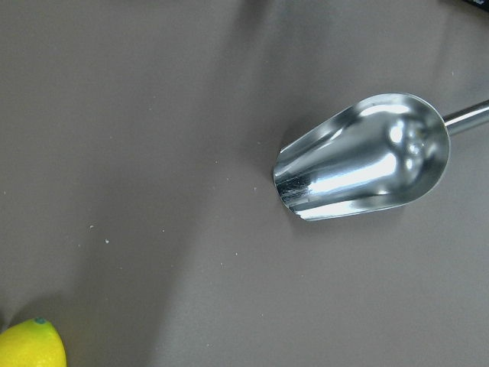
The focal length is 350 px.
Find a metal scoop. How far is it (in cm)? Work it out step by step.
Position in the image: (367, 157)
Edges: (372, 96), (394, 207)
Size in the image = sqrt((394 - 372)^2 + (207 - 96)^2) = 113 px
Physical size ≈ 10.2 cm
Distance from the camera = focal length * physical size / size in the image = 350 * 10.2 / 113 = 31.6 cm
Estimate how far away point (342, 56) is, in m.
0.34
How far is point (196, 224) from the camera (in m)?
0.33
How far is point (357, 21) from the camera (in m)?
0.34
